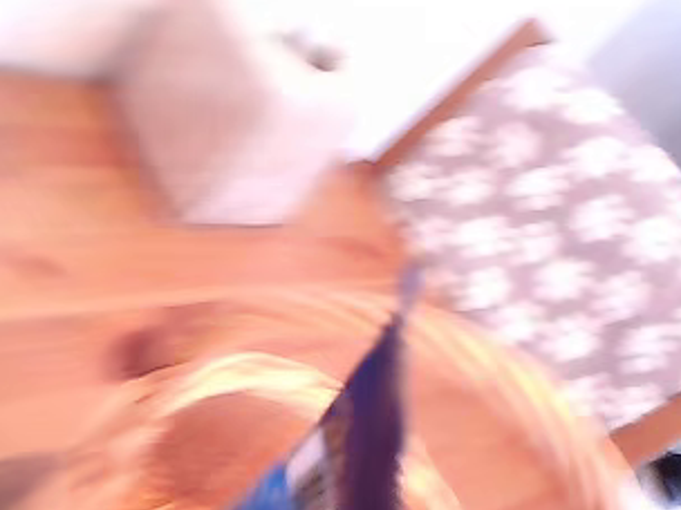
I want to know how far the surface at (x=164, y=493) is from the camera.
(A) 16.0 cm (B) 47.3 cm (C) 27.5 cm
(B) 47.3 cm
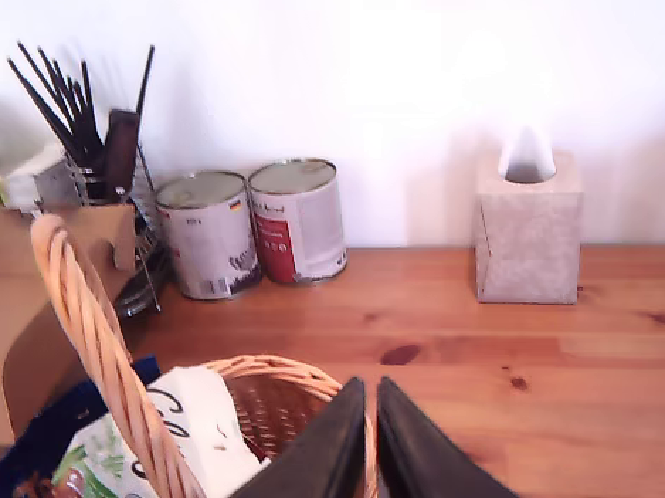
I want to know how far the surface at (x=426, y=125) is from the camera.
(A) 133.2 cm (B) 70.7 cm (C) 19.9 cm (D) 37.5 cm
(B) 70.7 cm
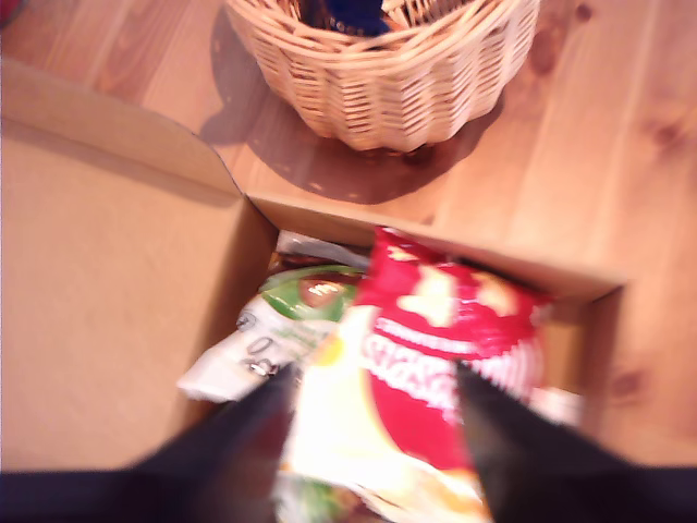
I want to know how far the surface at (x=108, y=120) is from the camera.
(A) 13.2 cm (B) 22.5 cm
(B) 22.5 cm
